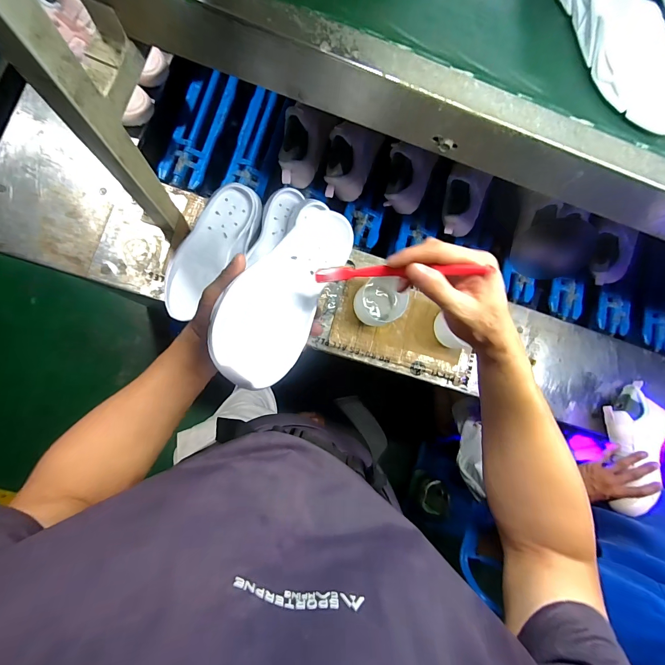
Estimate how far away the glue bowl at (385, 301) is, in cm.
67.7
